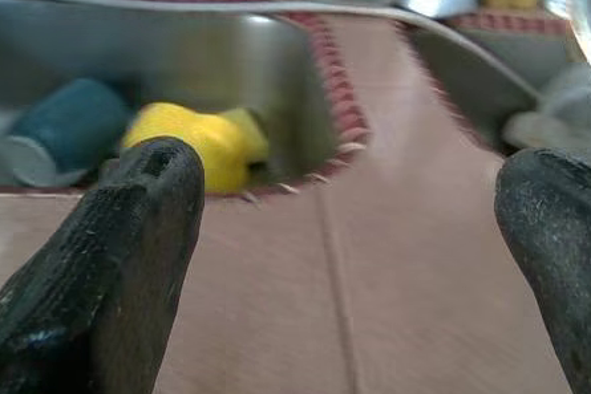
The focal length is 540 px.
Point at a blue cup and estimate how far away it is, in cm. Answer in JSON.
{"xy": [69, 131], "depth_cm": 47.4}
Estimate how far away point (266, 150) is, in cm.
54.8
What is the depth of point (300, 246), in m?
0.232
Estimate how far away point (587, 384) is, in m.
0.074
